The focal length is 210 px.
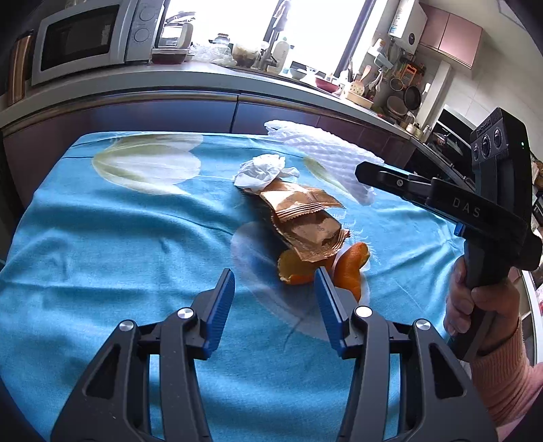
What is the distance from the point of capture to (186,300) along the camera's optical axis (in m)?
0.130

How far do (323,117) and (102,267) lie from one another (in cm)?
80.1

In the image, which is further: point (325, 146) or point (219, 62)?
point (219, 62)

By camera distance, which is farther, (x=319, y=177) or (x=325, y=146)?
(x=319, y=177)

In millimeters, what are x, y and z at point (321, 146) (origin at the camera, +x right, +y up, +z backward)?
(41, 61, -166)

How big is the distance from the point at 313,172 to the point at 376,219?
0.413ft

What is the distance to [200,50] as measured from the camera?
66.7 centimetres

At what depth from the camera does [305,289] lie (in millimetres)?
170

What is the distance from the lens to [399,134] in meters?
1.126

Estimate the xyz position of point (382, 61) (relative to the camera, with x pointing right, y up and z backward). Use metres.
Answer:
(0.863, 1.259, -1.134)

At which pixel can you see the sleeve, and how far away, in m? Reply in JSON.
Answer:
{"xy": [326, 153], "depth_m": 0.168}

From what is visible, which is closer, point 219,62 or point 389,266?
point 389,266

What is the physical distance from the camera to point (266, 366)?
0.115 metres

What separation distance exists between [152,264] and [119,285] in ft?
0.110

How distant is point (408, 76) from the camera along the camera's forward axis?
4.344 feet

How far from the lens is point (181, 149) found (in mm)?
259

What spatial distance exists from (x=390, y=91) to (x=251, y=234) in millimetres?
2140

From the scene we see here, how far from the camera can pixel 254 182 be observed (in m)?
0.204
